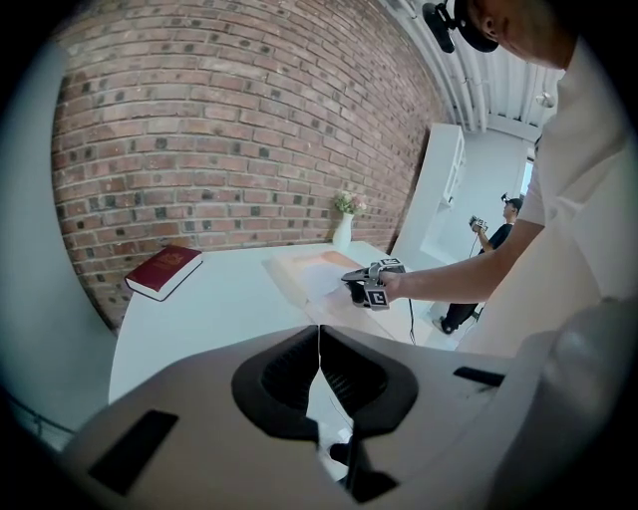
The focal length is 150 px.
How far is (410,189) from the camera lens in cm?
134.1

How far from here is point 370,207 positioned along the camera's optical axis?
3.555 ft

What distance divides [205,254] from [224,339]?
41.3 centimetres

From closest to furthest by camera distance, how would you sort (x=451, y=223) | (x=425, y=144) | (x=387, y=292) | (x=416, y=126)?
1. (x=387, y=292)
2. (x=416, y=126)
3. (x=425, y=144)
4. (x=451, y=223)

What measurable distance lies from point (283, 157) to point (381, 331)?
2.434 feet

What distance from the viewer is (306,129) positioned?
0.56 m

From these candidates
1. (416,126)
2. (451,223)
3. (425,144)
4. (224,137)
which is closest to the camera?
(224,137)

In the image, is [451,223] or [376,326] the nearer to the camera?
[376,326]

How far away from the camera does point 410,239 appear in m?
1.38

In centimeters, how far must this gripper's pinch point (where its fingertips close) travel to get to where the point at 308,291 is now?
30.9

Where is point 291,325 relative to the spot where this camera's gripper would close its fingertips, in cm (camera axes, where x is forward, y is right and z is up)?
(25.5, -8.6, -13.1)

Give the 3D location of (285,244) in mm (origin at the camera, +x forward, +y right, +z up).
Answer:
(789, -193, 52)

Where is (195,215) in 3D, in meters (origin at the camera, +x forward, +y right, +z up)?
(0.471, -0.483, 0.149)

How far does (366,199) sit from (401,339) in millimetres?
903

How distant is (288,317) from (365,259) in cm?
60.1

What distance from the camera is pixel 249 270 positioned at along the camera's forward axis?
0.53 meters

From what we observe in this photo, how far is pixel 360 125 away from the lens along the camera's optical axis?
686 mm

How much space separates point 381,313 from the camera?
470 millimetres

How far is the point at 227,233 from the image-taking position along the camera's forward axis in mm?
581

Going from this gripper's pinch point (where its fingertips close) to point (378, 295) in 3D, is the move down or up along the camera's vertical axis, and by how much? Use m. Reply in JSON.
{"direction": "down", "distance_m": 0.050}

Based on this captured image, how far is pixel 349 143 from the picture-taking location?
71.2 centimetres

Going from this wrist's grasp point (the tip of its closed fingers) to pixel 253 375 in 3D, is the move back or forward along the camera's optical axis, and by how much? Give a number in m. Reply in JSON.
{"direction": "back", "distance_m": 0.060}

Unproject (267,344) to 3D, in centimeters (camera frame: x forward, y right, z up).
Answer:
(7.8, -3.2, -5.3)

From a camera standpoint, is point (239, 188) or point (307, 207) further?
point (307, 207)

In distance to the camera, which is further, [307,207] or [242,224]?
[307,207]

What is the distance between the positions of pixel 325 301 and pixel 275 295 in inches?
6.19

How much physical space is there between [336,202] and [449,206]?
1.67 m
